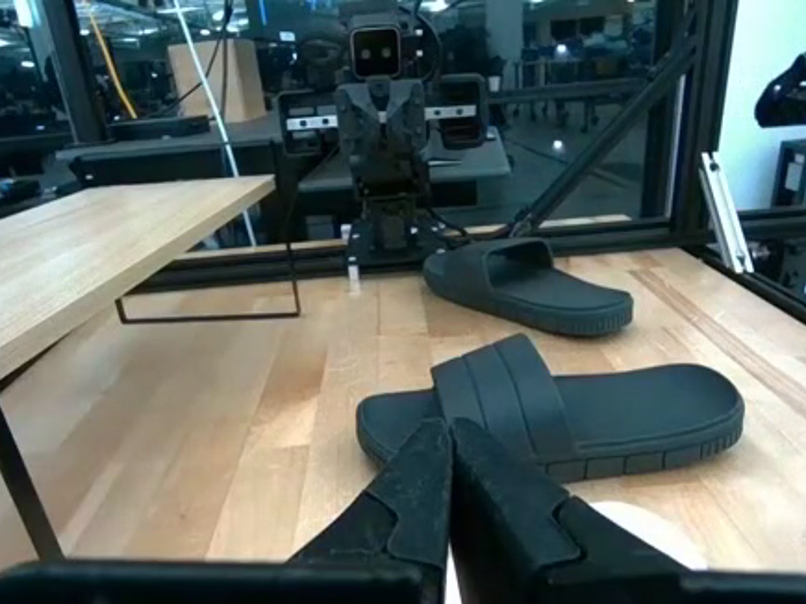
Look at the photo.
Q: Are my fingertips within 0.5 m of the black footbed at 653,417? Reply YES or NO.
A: YES
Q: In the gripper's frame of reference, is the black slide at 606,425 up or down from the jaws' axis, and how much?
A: 0.113 m down
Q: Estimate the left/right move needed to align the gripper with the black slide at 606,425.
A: 0.116 m right
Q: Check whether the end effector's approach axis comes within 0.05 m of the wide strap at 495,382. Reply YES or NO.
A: NO
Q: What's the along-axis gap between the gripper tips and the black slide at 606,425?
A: Approx. 0.220 m
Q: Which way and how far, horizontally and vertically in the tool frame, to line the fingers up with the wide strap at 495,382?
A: 0.051 m right; 0.092 m down
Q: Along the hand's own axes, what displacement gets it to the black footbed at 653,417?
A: 0.144 m right; 0.110 m down; 0.223 m forward
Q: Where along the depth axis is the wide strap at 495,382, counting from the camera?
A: Approx. 0.360 m
